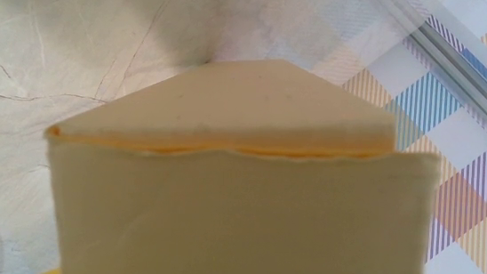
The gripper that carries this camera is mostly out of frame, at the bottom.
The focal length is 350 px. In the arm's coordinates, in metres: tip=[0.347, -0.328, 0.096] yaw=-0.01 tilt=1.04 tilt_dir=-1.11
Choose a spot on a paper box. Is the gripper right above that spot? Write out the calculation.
Paper box: at (237, 244)
Where the gripper would land: (69, 51)
Offset right in the image ≈ 0.007 m
Offset up in the image ≈ 0.049 m, after correcting for the viewing angle (in raw pixels, the point is below the landing spot)
Image right, in the arm's axes = (cos(yaw), sin(yaw)) = (cos(-0.01), sin(-0.01)) = (1.000, -0.010)
Image up, in the arm's axes = (-sin(yaw), cos(yaw)) = (0.010, 1.000)
Move = offset right × image right + offset up × image up = 0.007 × (1.000, -0.010) + 0.049 × (0.010, 1.000) = (0.007, 0.049) m
New position = tip + move = (0.347, -0.328) + (0.007, 0.049) = (0.354, -0.279) m
Distance to move = √(0.007² + 0.049²) = 0.049 m
Lined up (within 0.02 m)? 0.049 ≥ 0.02, so no
